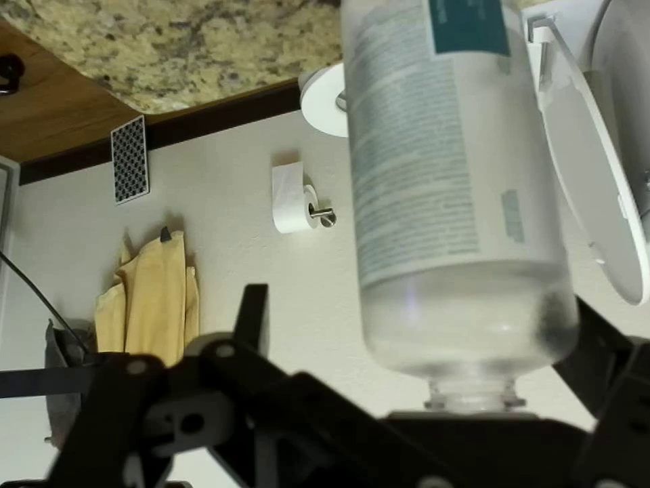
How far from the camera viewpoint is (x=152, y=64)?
21.1cm

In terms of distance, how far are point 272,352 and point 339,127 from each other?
0.694m

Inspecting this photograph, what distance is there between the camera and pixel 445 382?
0.131 m

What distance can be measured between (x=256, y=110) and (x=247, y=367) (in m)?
1.608

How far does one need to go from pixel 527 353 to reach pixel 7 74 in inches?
64.21

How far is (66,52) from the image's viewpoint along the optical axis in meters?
0.199

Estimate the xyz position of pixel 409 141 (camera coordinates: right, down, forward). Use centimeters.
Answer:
(2.3, -2.8, 13.8)

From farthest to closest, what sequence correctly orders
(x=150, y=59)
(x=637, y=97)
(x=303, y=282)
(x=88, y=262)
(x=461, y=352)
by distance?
(x=88, y=262)
(x=303, y=282)
(x=637, y=97)
(x=150, y=59)
(x=461, y=352)

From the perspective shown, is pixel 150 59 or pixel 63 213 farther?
pixel 63 213

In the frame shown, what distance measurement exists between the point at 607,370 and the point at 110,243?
1805mm

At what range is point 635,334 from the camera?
1.115 metres

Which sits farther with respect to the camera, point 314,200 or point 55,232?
point 55,232

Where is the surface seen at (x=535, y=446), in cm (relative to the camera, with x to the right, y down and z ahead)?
(3.7, 3.6, 8.9)

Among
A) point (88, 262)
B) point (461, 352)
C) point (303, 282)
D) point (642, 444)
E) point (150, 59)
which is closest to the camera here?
point (642, 444)

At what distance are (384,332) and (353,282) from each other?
1.260 meters

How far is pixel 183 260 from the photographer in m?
1.509

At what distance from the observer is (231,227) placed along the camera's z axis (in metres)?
1.566

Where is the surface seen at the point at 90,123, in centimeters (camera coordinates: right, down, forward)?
(-81.9, -42.2, 171.8)

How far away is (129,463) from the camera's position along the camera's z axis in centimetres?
8.2

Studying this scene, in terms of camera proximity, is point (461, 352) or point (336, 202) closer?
point (461, 352)

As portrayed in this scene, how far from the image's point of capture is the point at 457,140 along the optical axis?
0.439ft

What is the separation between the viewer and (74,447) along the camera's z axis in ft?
0.273

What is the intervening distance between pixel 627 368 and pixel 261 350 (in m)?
0.084
